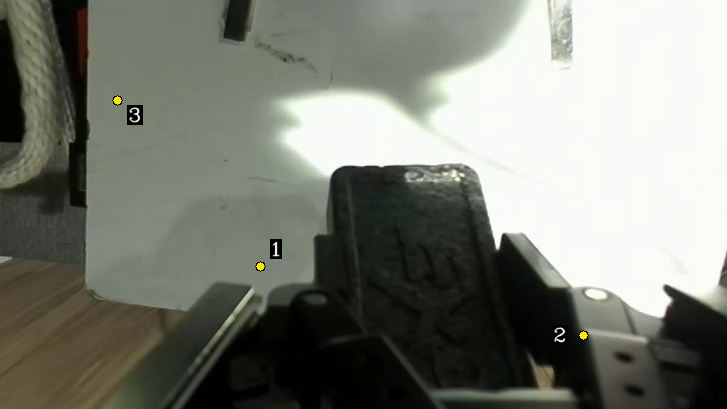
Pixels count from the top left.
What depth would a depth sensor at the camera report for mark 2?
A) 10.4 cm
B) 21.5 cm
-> A
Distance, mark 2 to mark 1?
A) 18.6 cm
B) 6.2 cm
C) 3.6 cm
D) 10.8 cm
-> A
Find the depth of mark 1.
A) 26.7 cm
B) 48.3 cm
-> A
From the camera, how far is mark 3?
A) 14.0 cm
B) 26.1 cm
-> B
